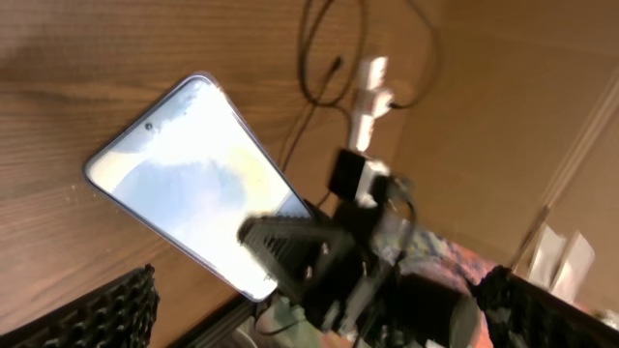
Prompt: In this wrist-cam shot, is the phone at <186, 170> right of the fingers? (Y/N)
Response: N

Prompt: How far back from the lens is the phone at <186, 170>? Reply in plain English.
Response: Estimated at 16.5cm.

